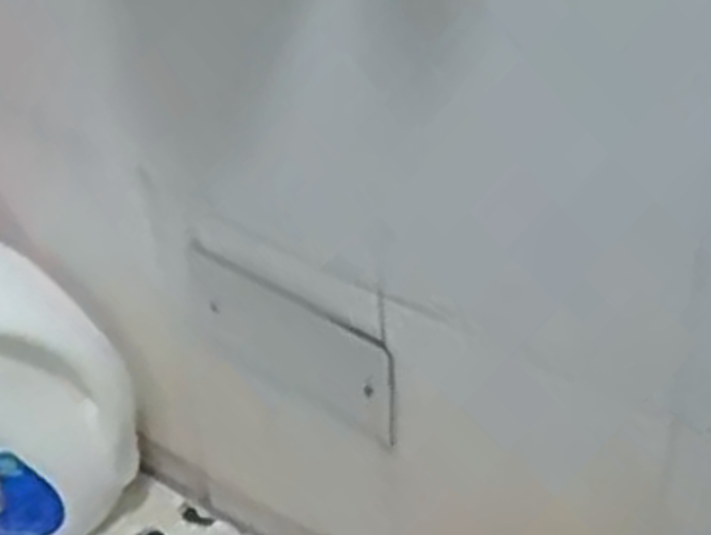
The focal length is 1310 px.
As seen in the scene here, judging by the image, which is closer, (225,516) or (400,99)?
(400,99)

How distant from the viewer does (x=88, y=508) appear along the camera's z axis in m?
1.06

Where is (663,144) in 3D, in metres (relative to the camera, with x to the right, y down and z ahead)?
(0.149, -0.060, 0.631)

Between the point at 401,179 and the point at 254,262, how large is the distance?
0.15 metres

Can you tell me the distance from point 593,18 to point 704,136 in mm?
76

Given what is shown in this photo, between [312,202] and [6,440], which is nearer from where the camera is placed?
[312,202]

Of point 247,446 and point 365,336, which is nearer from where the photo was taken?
point 365,336

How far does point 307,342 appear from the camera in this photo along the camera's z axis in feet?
2.89

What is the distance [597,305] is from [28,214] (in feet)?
1.59

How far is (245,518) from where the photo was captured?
1092mm

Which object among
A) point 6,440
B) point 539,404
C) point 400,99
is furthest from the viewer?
point 6,440

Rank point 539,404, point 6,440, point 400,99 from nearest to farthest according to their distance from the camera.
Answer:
point 400,99, point 539,404, point 6,440

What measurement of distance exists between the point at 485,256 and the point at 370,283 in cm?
9.1

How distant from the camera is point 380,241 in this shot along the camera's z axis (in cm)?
78.7

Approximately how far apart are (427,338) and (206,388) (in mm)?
258

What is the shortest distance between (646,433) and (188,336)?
36.9cm

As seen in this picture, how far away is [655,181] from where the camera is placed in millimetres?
647

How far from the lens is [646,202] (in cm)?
66.1

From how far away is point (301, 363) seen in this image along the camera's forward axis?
89.9cm

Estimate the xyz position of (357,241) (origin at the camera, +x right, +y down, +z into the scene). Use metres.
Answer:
(0.001, -0.016, 0.798)

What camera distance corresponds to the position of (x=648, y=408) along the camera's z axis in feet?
2.45

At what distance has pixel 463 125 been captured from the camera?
2.300 feet

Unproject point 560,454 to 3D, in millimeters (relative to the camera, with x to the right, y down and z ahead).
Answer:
(127, 116, 802)
